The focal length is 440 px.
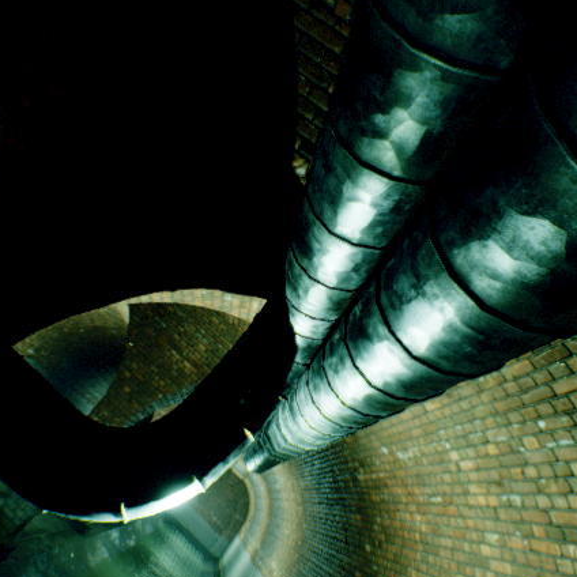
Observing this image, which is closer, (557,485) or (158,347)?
(557,485)

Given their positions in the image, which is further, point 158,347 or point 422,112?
point 158,347

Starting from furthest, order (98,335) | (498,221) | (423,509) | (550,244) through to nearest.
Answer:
(98,335)
(423,509)
(498,221)
(550,244)

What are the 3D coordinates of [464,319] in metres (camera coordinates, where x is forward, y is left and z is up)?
(1.30, -0.54, -0.09)

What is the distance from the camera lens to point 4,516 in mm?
6792

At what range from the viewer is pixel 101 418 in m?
7.46

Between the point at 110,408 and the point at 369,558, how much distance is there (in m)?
4.66

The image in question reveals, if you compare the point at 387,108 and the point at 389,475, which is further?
the point at 389,475

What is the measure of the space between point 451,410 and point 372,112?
3.00 m

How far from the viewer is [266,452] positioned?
618 centimetres

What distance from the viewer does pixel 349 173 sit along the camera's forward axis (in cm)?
172

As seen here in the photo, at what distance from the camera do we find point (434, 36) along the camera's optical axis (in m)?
1.13

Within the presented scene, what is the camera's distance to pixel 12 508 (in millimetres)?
6848

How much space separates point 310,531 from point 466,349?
402 inches

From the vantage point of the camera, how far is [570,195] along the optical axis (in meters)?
0.84

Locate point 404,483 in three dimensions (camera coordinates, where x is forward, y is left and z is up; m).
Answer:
(5.10, -1.36, -2.24)

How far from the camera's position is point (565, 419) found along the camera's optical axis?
2.61 meters

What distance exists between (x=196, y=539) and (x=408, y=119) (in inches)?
1278

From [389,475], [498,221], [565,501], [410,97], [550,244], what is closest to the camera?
[550,244]

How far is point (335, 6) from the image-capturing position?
76.0 inches

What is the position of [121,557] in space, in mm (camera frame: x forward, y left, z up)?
(13649, 4944, -7995)

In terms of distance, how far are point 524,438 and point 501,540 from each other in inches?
40.9

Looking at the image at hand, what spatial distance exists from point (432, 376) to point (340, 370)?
2.29 ft
